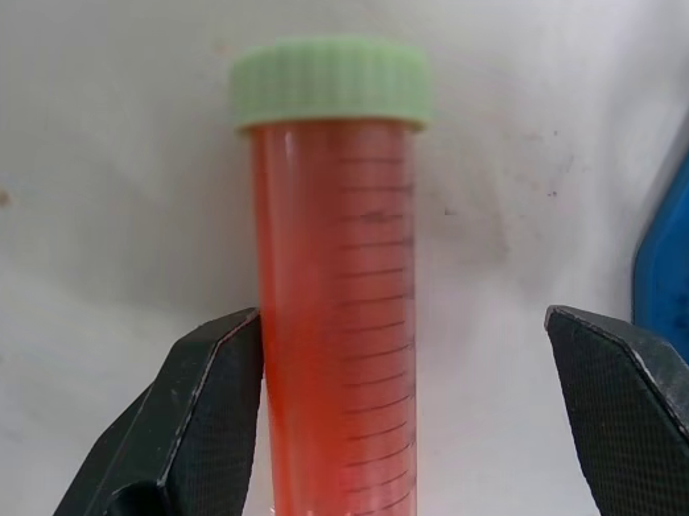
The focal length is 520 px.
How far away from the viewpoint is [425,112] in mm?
91

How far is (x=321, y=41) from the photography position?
0.079 meters

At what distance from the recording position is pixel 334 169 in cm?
8.0

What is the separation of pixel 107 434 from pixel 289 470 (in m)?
0.041

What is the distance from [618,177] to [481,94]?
0.038 meters

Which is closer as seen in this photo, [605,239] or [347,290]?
[347,290]

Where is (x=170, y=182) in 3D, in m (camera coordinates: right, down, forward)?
(-0.032, -0.014, 0.097)

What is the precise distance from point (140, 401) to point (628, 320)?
10.8 cm

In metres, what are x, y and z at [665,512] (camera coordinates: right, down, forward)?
(0.040, 0.031, 0.061)

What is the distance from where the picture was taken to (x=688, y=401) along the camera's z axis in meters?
0.063

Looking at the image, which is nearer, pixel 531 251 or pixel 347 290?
pixel 347 290

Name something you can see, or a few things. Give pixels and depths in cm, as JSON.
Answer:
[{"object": "red tube", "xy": [341, 345], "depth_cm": 8.7}]

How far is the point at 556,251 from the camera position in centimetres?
11.6

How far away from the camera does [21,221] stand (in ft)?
0.312

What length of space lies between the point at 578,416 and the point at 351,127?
0.063 meters

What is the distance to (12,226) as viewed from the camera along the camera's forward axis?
9.5 centimetres

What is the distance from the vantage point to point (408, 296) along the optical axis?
93 mm
